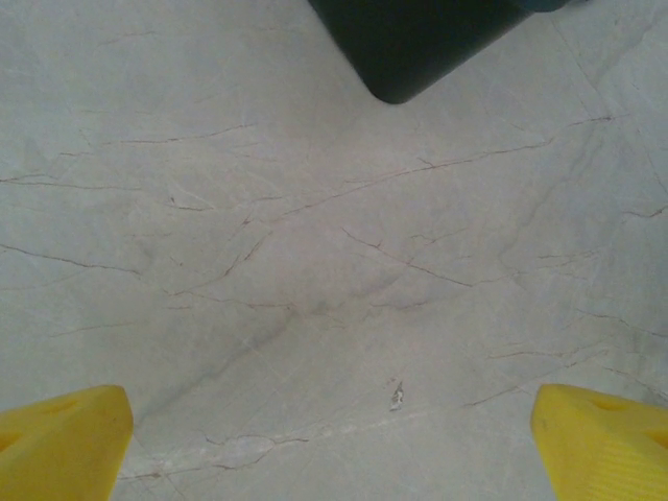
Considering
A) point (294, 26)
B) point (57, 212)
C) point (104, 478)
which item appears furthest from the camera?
point (294, 26)

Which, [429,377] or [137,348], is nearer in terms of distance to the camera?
[137,348]

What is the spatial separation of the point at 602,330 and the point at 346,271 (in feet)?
0.427

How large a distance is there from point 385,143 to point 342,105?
2.1 centimetres

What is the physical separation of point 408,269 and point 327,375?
5.0cm

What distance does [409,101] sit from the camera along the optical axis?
0.158 metres

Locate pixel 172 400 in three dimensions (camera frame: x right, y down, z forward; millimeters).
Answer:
(-52, 49, 135)

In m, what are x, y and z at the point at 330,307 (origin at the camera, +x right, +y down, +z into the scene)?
(0.001, 0.020, 0.150)

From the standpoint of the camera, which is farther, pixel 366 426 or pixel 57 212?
pixel 366 426

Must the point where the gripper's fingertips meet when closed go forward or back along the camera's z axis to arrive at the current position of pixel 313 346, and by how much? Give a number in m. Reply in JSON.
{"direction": "forward", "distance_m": 0.056}

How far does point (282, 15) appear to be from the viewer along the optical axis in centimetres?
14.4

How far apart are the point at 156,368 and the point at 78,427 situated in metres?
0.060

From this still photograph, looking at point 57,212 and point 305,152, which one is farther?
point 305,152

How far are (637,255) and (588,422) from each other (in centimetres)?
16.0

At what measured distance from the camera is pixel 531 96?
17.5 centimetres

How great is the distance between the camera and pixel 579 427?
0.077m

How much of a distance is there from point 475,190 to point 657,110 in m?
0.112

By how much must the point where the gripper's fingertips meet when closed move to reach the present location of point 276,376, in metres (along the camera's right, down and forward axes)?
(-0.019, 0.009, 0.052)

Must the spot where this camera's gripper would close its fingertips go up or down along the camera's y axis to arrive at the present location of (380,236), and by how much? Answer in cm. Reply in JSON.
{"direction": "up", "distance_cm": 4.1}

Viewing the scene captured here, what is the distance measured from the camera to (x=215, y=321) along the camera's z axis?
0.139 meters

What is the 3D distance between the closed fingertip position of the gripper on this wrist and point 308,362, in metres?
0.057

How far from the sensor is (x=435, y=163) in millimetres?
162

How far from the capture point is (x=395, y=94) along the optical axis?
0.482 ft

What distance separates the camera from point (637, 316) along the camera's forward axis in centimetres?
19.5

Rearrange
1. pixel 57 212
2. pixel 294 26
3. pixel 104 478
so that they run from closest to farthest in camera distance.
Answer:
pixel 104 478 < pixel 57 212 < pixel 294 26

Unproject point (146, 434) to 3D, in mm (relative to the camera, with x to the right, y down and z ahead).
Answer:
(-59, 60, 133)

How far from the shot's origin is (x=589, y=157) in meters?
0.185
